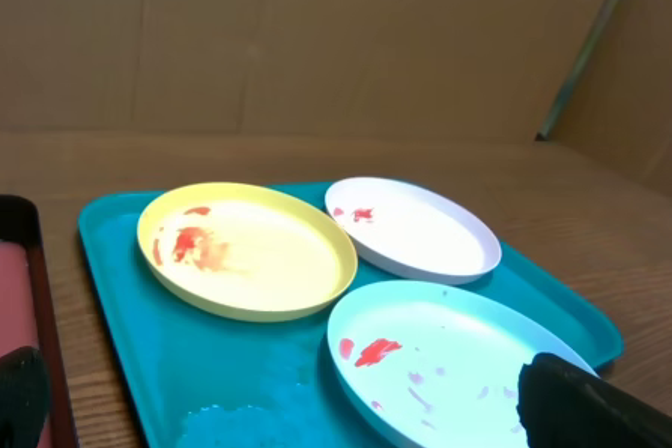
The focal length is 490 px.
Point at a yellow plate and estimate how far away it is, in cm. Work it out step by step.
Location: (251, 254)
Edge pixels: (139, 228), (353, 276)
Apparent size = √((353 - 139)² + (276 - 228)²) = 219 px
Actual size ≈ 18.2 cm
Distance = focal length × actual size / apparent size = 490 × 18.2 / 219 = 40.7 cm
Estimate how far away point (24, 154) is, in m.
0.502
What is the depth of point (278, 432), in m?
0.281
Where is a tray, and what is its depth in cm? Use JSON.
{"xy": [242, 403], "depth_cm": 29.2}
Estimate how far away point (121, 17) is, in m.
0.545
